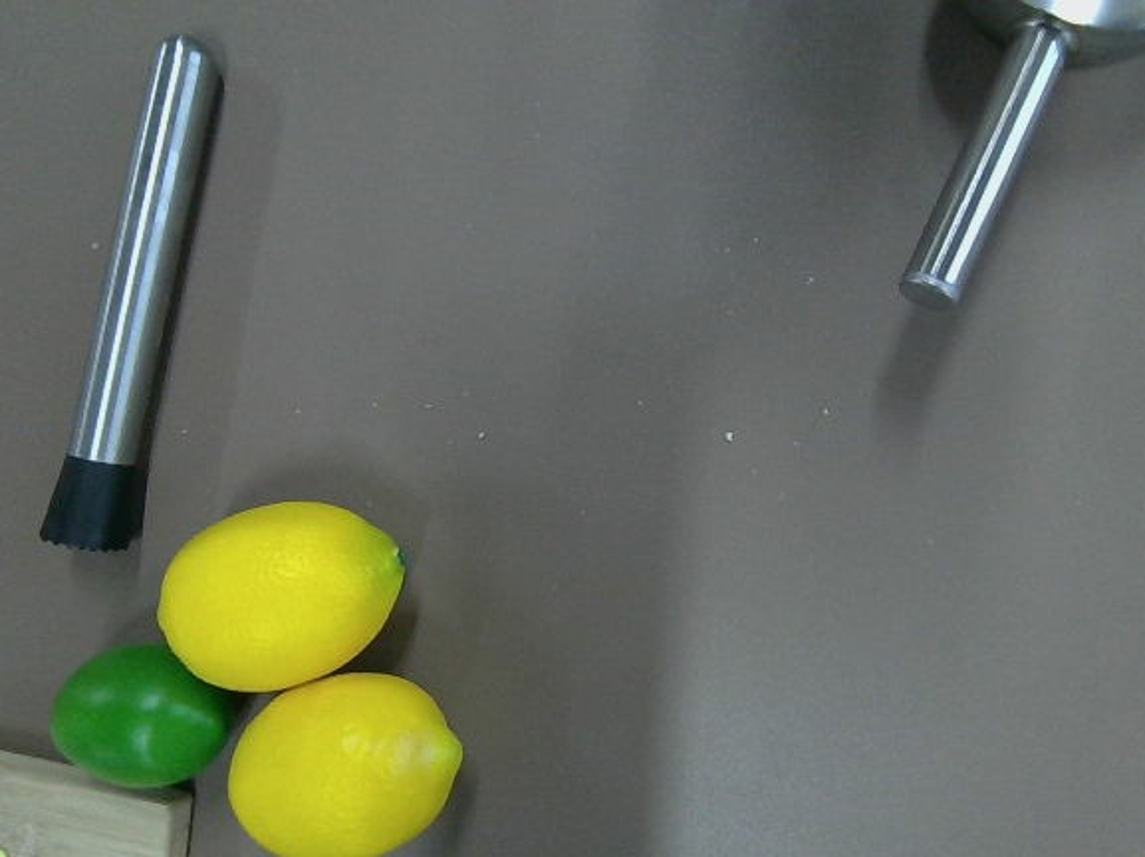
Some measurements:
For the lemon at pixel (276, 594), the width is 3 in.
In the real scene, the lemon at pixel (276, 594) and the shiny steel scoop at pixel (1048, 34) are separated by 12 in, point to point.
